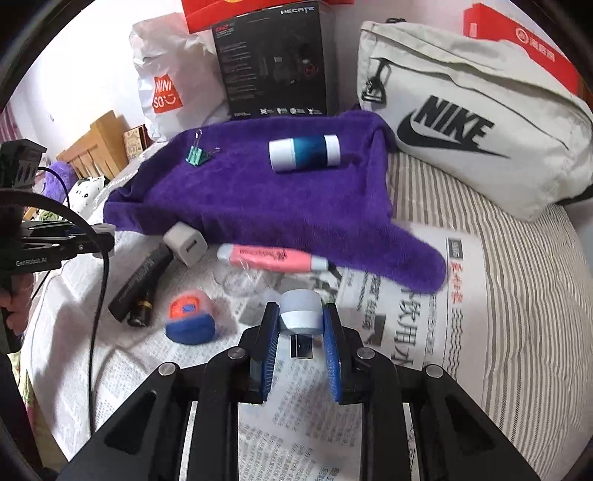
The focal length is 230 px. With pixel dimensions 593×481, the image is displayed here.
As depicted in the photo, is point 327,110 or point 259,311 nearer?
point 259,311

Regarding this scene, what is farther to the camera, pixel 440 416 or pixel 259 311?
pixel 259 311

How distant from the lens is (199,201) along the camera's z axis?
23.7 centimetres

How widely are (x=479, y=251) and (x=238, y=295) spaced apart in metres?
0.200

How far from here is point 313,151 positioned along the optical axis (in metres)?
0.225

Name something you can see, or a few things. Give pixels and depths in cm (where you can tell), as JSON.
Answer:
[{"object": "pink-and-blue jar", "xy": [189, 318], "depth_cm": 13.1}, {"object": "white USB light", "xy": [300, 315], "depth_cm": 10.7}, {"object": "clear cap", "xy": [237, 281]}, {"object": "pink highlighter", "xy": [271, 257], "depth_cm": 16.9}, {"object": "black tube", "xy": [143, 281], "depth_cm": 15.3}, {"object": "white charger", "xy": [185, 244], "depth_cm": 17.1}]

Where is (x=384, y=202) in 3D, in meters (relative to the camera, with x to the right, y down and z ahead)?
(0.059, -0.035, 0.154)

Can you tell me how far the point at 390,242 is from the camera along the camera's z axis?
0.136m

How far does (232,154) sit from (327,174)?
0.503ft

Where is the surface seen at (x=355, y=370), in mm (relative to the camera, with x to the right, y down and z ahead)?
(20, 43, 73)

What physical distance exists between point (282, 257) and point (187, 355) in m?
0.101

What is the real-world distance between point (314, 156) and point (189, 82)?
1.069ft

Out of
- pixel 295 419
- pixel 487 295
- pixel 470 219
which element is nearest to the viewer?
pixel 295 419

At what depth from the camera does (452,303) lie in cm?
13.3

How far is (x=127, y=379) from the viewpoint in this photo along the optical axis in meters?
0.114

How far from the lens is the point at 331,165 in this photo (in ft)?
0.785

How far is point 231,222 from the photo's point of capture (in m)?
0.169

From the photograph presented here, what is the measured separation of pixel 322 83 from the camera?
0.309m
